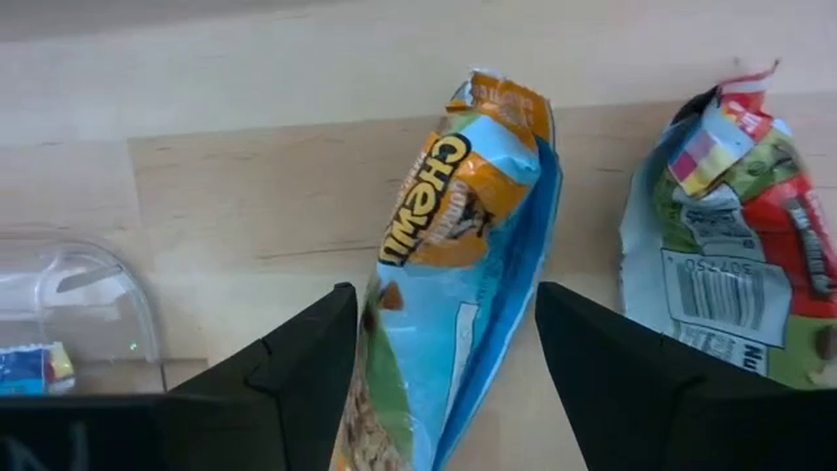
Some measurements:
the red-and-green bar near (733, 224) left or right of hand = right
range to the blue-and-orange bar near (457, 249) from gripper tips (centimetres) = 1.9
